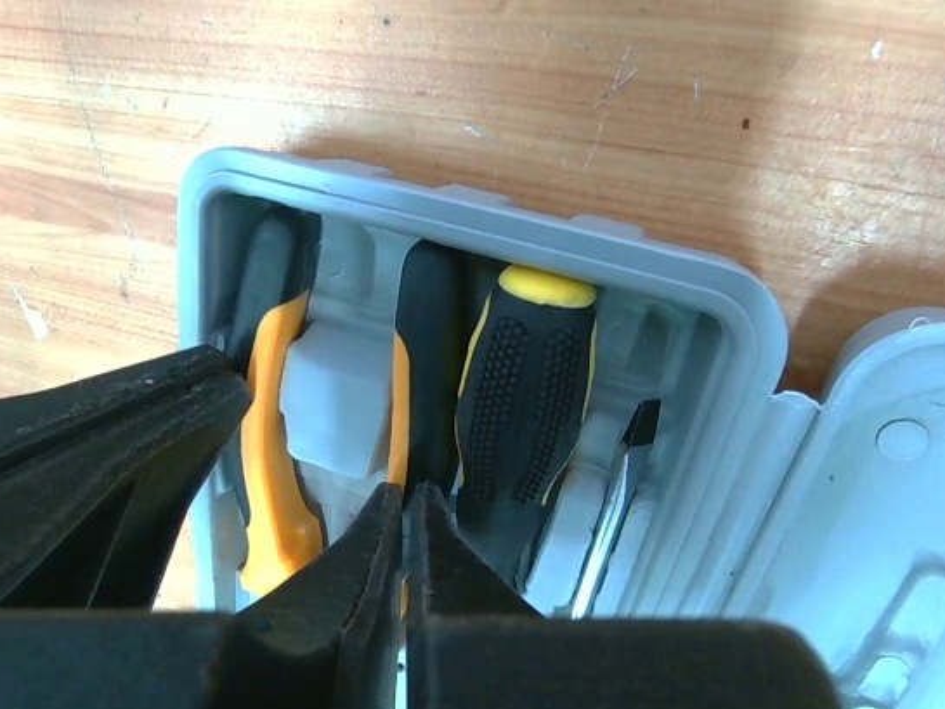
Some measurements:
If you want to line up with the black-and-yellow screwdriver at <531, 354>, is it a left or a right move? right
